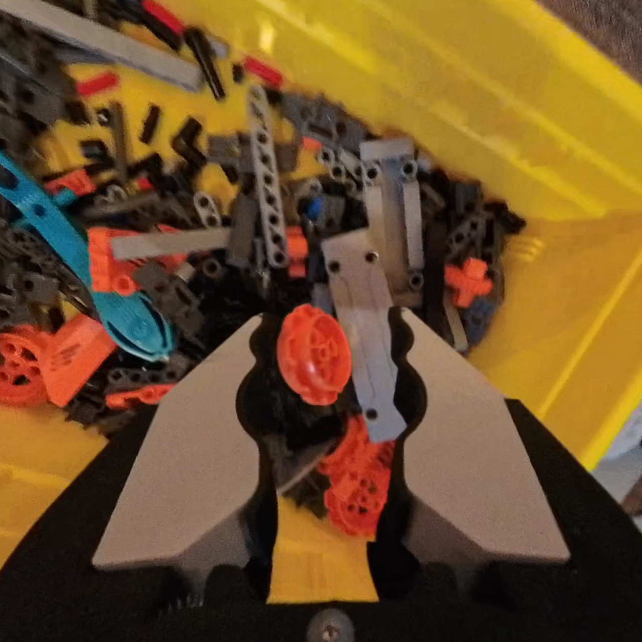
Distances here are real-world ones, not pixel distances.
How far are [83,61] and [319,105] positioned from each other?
0.094 meters

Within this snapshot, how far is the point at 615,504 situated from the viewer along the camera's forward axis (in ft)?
0.217

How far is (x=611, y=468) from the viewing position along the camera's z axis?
261 mm

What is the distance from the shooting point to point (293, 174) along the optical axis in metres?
0.195

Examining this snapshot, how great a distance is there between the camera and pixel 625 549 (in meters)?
0.059

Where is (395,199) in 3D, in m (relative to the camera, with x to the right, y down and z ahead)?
(0.034, -0.053, 0.186)

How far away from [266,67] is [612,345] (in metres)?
0.174

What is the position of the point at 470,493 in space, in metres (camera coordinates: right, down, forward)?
(0.027, 0.031, 0.069)

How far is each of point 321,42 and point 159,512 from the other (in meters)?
0.147

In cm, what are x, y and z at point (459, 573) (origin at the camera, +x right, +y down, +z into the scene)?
(2.3, 4.1, 6.1)

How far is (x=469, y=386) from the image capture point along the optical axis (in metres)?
0.096

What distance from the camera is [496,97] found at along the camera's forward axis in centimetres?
12.7

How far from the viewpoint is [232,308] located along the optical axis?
192 millimetres

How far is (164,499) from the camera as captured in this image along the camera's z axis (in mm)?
70

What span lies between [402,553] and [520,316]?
127 millimetres

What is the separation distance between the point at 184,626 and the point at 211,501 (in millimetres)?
22

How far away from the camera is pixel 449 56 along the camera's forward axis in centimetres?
12.1
